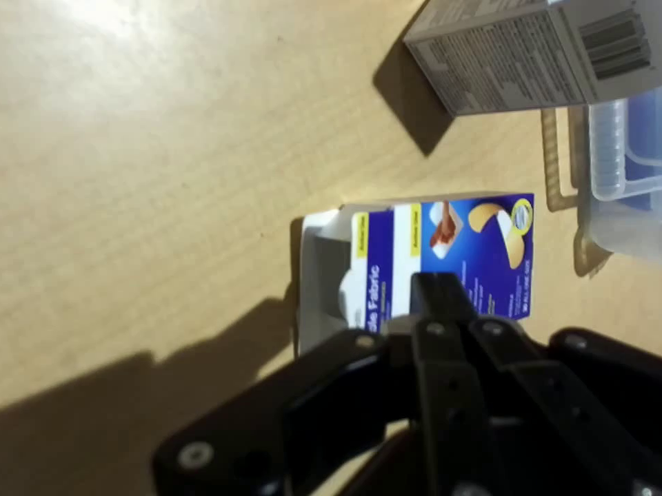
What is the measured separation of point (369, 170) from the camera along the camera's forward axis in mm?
237

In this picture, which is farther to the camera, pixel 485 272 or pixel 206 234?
pixel 485 272

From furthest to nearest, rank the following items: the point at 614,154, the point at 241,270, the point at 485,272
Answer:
the point at 614,154, the point at 485,272, the point at 241,270

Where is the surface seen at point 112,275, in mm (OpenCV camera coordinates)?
(-74, 10, 175)

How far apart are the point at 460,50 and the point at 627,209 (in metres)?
0.204

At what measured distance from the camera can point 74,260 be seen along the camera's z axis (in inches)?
6.56

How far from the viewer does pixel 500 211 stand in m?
0.247

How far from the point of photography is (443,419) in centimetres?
8.7

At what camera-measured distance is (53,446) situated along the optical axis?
0.171 metres

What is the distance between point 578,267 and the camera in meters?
0.378

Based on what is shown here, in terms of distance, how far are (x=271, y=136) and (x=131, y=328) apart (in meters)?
0.090

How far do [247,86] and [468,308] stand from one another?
0.391 feet

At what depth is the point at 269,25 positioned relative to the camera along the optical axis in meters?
0.196

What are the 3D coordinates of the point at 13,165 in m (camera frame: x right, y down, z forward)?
(-0.095, -0.025, 0.153)

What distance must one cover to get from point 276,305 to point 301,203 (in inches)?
1.77

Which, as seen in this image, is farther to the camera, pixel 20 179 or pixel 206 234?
pixel 206 234

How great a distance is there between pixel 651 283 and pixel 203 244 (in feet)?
1.475

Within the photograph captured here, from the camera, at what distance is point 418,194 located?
26.0cm

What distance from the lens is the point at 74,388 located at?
0.172 meters

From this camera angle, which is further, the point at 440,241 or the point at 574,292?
the point at 574,292

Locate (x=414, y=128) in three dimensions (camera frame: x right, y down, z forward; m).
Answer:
(0.041, -0.060, 0.251)

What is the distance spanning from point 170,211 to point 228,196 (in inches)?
0.91

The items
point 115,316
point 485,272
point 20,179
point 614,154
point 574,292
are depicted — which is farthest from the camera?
point 574,292
